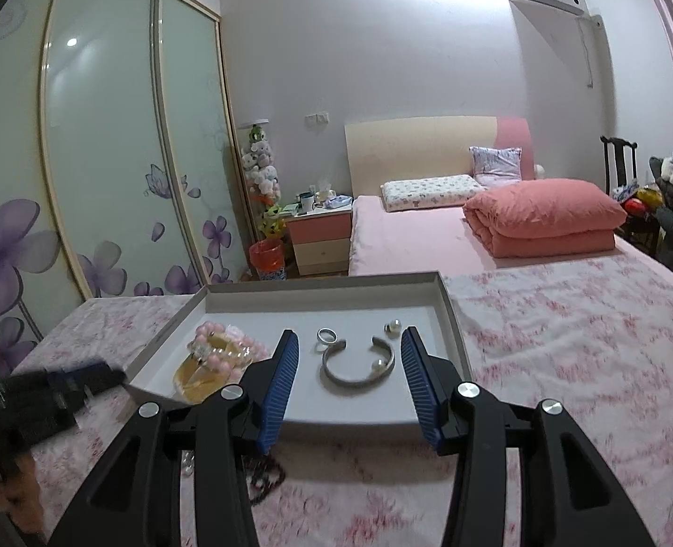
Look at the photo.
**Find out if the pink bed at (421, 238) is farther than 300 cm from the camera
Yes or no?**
No.

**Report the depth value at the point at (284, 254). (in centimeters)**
216.7 cm.

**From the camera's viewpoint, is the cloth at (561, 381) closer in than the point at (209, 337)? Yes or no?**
Yes.

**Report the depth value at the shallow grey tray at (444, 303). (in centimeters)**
29.6 cm.

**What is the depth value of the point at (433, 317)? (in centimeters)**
30.8 cm.

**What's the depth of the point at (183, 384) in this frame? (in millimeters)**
235 mm.

